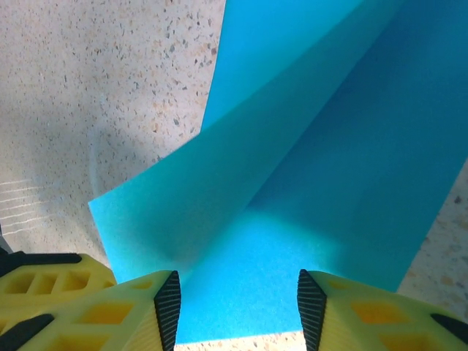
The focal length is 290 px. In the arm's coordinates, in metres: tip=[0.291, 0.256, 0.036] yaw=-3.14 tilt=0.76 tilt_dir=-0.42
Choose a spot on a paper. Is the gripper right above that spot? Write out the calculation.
Paper: at (241, 210)
Spot straight below the gripper: (285, 255)
Error right in the picture ≈ -0.020 m
Error up in the picture ≈ 0.016 m
Picture right, in the arm's axes = (cos(yaw), sin(yaw)) = (cos(-3.14), sin(-3.14)) = (-1.000, -0.002)
Picture up, in the arm's axes = (-sin(yaw), cos(yaw)) = (0.002, -1.000)
Move = error right * picture right + error up * picture up = -0.020 * (-1.000, -0.002) + 0.016 * (0.002, -1.000) = (0.020, -0.016) m
New position = tip + move = (0.291, 0.256) + (0.020, -0.016) = (0.311, 0.240) m
Length of the move = sqrt(0.020^2 + (-0.016)^2) = 0.026 m
Lined up (within 0.02 m)? 0.026 >= 0.02, so no
